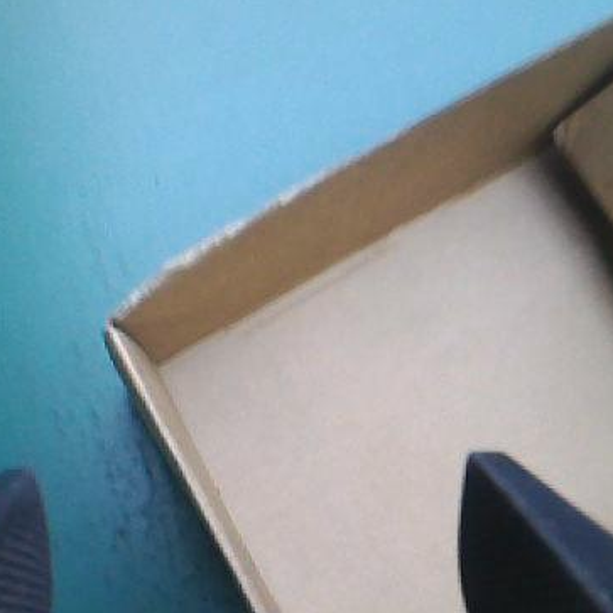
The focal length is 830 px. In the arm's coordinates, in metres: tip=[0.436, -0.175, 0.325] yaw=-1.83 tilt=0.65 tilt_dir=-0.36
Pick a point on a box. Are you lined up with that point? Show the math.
Box: pixel (433, 306)
Going straight down, the gripper lands at: (208, 542)
Offset right in the picture: about 0.112 m
Offset up in the picture: about 0.108 m
Picture right, in the arm's axes = (cos(yaw), sin(yaw)) = (cos(-1.83), sin(-1.83)) = (-0.256, -0.967)
Picture up, in the arm's axes = (-sin(yaw), cos(yaw)) = (0.967, -0.256)
Move = offset right * picture right + offset up * picture up = 0.112 * (-0.256, -0.967) + 0.108 * (0.967, -0.256) = (0.076, -0.136) m
New position = tip + move = (0.436, -0.175) + (0.076, -0.136) = (0.512, -0.311) m
Distance to move = sqrt(0.076^2 + (-0.136)^2) = 0.156 m
Lined up (within 0.02 m)? 0.156 >= 0.02, so no
